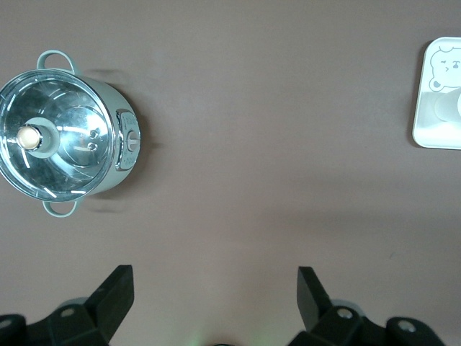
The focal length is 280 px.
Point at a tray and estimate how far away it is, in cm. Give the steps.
Pixel: (432, 133)
Opposite edges: (436, 39), (436, 148)
Size in pixels = 148 − 39 = 109 px
Actual size ≈ 22.0 cm
Distance from the camera = focal length × actual size / size in pixels = 280 × 22.0 / 109 = 56.5 cm
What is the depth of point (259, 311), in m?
0.67
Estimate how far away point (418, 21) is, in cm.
56.4
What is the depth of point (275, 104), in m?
0.60
